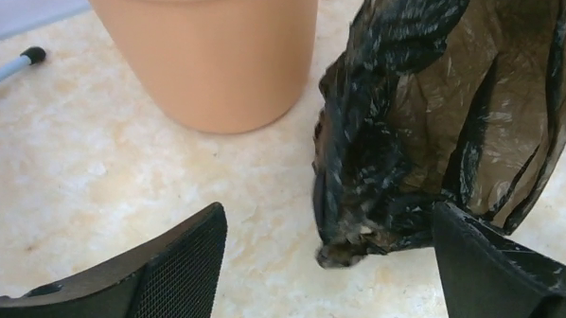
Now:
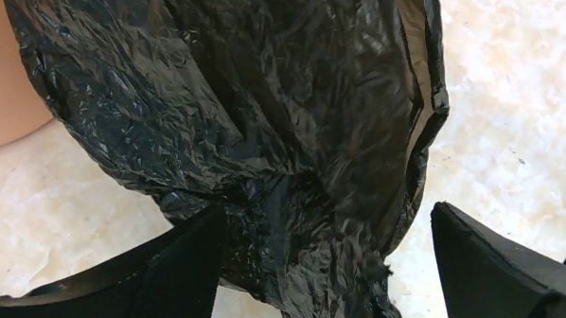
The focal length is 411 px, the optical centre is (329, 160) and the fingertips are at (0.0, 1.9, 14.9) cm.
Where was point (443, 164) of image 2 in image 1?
[545, 210]
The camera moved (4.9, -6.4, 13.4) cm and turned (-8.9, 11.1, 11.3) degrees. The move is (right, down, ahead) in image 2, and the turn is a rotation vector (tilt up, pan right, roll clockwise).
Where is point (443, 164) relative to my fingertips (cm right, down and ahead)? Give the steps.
Match in image 1: (545, 210)
Lens distortion: small
Corrected for the turn = (545, 210) rotated by (8.9, -11.1, -11.3) degrees = (451, 112)
Shift in y = 112 - 164 = -52 px
Pixels from centre = 112 - 160 = -48 px
Depth = (focal length · move down - pixels from centre · move ahead) / shift = (411 · (-6.4) - (-48) · 13.4) / (-52) = (-2630.4 - (-643.2)) / (-52) = -1987.2 / (-52) = 38.2 cm
Right of the camera = (x - centre x) · depth / focal length = (443 - 329) · 38.2 / 411 = 10.6 cm
Down from the camera = (y - centre y) · depth / focal length = (164 - 160) · 38.2 / 411 = 0.4 cm
Offset = (right, down, depth) - fingertips = (10.6, 0.4, 38.2) - (0.0, 1.9, 14.9) = (10.6, -1.5, 23.3) cm
Between the fingers? no
